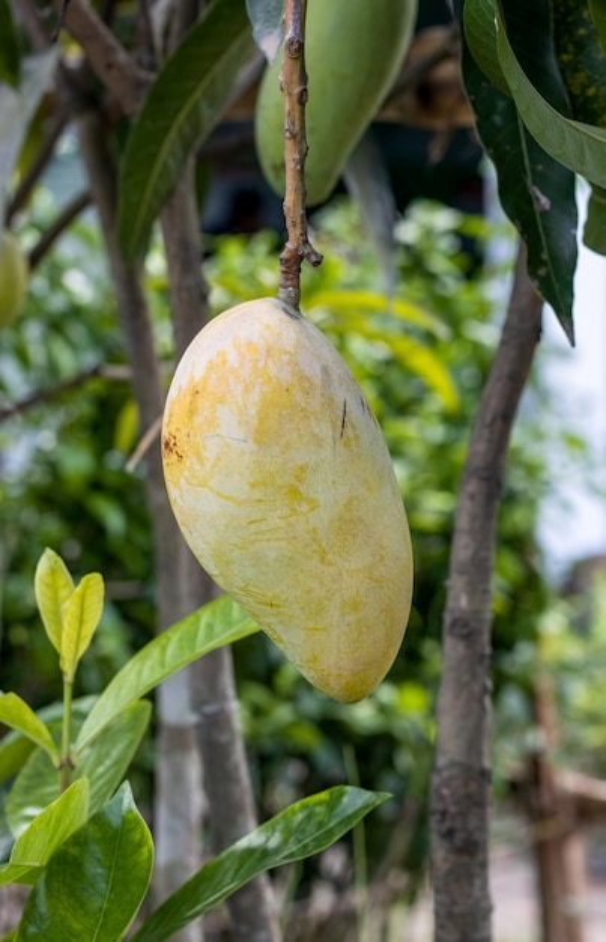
Between the green leaf at pixel (167, 659) and the brown branch at pixel (38, 164), which is nearer the lens? Tell me briefly. It's the green leaf.
Work out how far the tree branch at pixel (59, 227) is from the camera's viewpoint. Tell me briefly. It's about 1.099 m away.
The ripe yellow mango at pixel (292, 494) — how wide is it in reality? Tell me briefly. 0.068 m wide.
How long is the ripe yellow mango at pixel (292, 494) at its longest point? Tell me briefly. Around 0.127 m long.
How much distance separates the camera from the thin tree trunk at pixel (163, 551)? Tell me briefly. It's 0.885 m away.
Give me the depth of the ripe yellow mango at pixel (292, 494). Tell me briefly. Approximately 0.534 m.
Compute the depth of the glossy dark green leaf at pixel (262, 855) in camera coordinates. Tell me briefly. It's about 0.614 m away.
